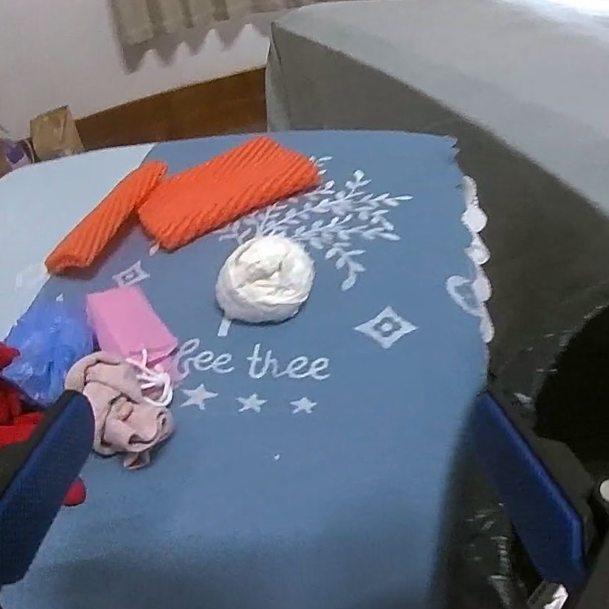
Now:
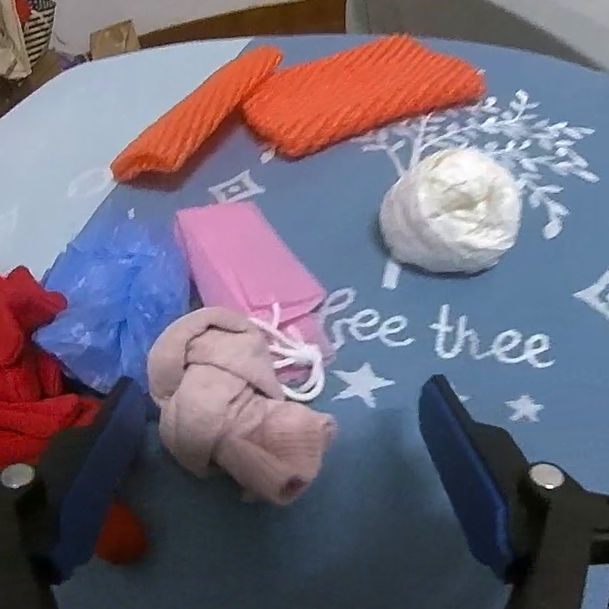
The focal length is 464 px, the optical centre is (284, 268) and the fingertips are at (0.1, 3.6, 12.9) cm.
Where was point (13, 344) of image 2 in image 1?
out of view
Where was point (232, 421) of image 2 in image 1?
[111, 414]
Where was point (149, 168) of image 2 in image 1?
[70, 264]
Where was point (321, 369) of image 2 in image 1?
[170, 387]
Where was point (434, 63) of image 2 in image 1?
[281, 161]
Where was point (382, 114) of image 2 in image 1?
[235, 210]
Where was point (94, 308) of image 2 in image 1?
[35, 355]
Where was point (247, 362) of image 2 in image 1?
[120, 381]
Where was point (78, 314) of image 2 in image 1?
[25, 358]
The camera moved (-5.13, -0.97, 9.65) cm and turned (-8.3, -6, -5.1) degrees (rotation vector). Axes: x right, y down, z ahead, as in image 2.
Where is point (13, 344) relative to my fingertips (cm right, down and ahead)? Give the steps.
In image 1: out of view, so can't triangulate
Estimated depth ≈ 12.6 cm
Right of the camera ≈ -8.5 cm
Down from the camera ≈ 2.4 cm
Offset = (right, down, depth) - fingertips = (-8.5, 2.4, 12.6) - (0.1, 3.6, 12.9) = (-8.6, -1.2, -0.3) cm
Between the fingers? no
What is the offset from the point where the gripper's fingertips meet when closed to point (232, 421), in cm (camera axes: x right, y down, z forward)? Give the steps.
In image 1: (111, 414)
Lens distortion: too large to triangulate
Estimated depth ≈ 11.7 cm
Right of the camera ≈ -1.4 cm
Down from the camera ≈ 4.0 cm
Offset = (right, down, depth) - fingertips = (-1.4, 4.0, 11.7) - (0.1, 3.6, 12.9) = (-1.5, 0.4, -1.2) cm
Between the fingers? yes
